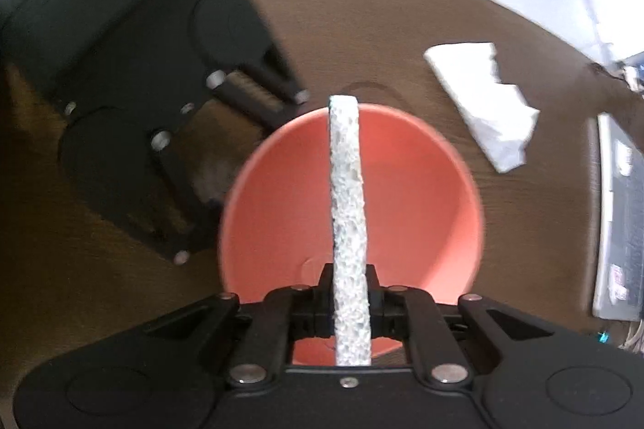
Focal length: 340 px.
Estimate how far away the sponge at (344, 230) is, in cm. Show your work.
True span ≈ 1.1 cm
Opposite edges: (332, 231), (366, 230)
Apparent span = √((366 − 332)² + (231 − 230)²) = 34 px
Depth = focal length × true span ÷ apparent span = 340 × 1.1 ÷ 34 = 11.0 cm
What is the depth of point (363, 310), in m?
0.100
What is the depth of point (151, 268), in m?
0.206
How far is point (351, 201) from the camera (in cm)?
11.5
